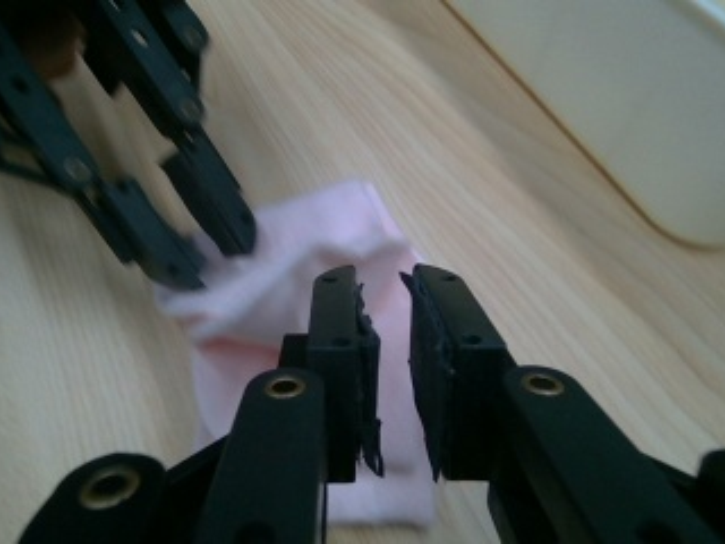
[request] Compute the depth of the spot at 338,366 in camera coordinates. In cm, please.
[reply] 6.7 centimetres.
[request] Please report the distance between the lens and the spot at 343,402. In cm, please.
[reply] 6.8 centimetres.
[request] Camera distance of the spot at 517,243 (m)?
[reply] 0.202 metres.
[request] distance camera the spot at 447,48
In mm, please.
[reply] 269 millimetres.
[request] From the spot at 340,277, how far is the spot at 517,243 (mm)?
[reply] 129 millimetres.
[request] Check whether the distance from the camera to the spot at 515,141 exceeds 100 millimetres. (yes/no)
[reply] Yes.
